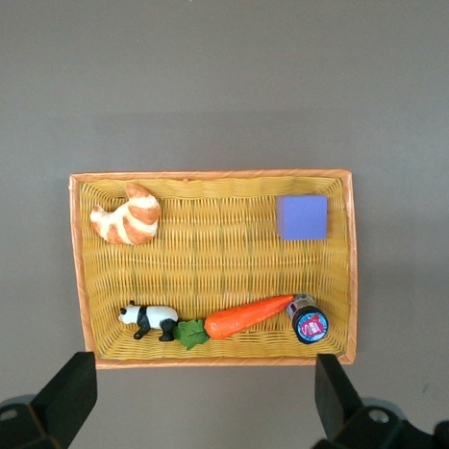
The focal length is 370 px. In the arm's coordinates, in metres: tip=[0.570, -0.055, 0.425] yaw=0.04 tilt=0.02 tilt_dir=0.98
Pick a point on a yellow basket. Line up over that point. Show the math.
Yellow basket: at (216, 257)
Going straight down, the gripper lands at: (219, 255)
Gap right in the picture ≈ -0.004 m
Gap up in the picture ≈ -0.003 m
Picture right, in the arm's axes = (cos(yaw), sin(yaw)) = (cos(0.04), sin(0.04)) = (0.999, 0.040)
Picture up, in the arm's axes = (-sin(yaw), cos(yaw)) = (-0.040, 0.999)
Move = gap right · picture right + gap up · picture up = -0.004 · (0.999, 0.040) + (-0.003) · (-0.040, 0.999) = (-0.004, -0.003) m
New position = tip + move = (0.570, -0.055) + (-0.004, -0.003) = (0.566, -0.058) m
Distance to move = √((-0.004)² + (-0.003)²) = 0.005 m
Already lined up (within 0.02 m)? 0.005 < 0.02, so yes
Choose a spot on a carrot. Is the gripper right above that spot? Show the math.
Carrot: at (227, 322)
Going straight down, the gripper lands at: (219, 255)
Gap right in the picture ≈ 0.010 m
Gap up in the picture ≈ -0.098 m
Picture right, in the arm's axes = (cos(yaw), sin(yaw)) = (cos(0.04), sin(0.04)) = (0.999, 0.040)
Picture up, in the arm's axes = (-sin(yaw), cos(yaw)) = (-0.040, 0.999)
Move = gap right · picture right + gap up · picture up = 0.010 · (0.999, 0.040) + (-0.098) · (-0.040, 0.999) = (0.014, -0.098) m
New position = tip + move = (0.570, -0.055) + (0.014, -0.098) = (0.584, -0.153) m
Distance to move = √(0.014² + (-0.098)²) = 0.099 m
Lined up (within 0.02 m)? 0.099 ≥ 0.02, so no
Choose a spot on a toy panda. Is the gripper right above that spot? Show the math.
Toy panda: at (150, 317)
Going straight down, the gripper lands at: (219, 255)
Gap right in the picture ≈ -0.107 m
Gap up in the picture ≈ -0.090 m
Picture right, in the arm's axes = (cos(yaw), sin(yaw)) = (cos(0.04), sin(0.04)) = (0.999, 0.040)
Picture up, in the arm's axes = (-sin(yaw), cos(yaw)) = (-0.040, 0.999)
Move = gap right · picture right + gap up · picture up = -0.107 · (0.999, 0.040) + (-0.090) · (-0.040, 0.999) = (-0.103, -0.094) m
New position = tip + move = (0.570, -0.055) + (-0.103, -0.094) = (0.467, -0.149) m
Distance to move = √((-0.103)² + (-0.094)²) = 0.139 m
Lined up (within 0.02 m)? 0.139 ≥ 0.02, so no
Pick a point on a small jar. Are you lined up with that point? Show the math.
Small jar: at (310, 322)
Going straight down, the gripper lands at: (219, 255)
Gap right in the picture ≈ 0.125 m
Gap up in the picture ≈ -0.085 m
Picture right, in the arm's axes = (cos(yaw), sin(yaw)) = (cos(0.04), sin(0.04)) = (0.999, 0.040)
Picture up, in the arm's axes = (-sin(yaw), cos(yaw)) = (-0.040, 0.999)
Move = gap right · picture right + gap up · picture up = 0.125 · (0.999, 0.040) + (-0.085) · (-0.040, 0.999) = (0.128, -0.080) m
New position = tip + move = (0.570, -0.055) + (0.128, -0.080) = (0.698, -0.135) m
Distance to move = √(0.128² + (-0.080)²) = 0.151 m
Lined up (within 0.02 m)? 0.151 ≥ 0.02, so no
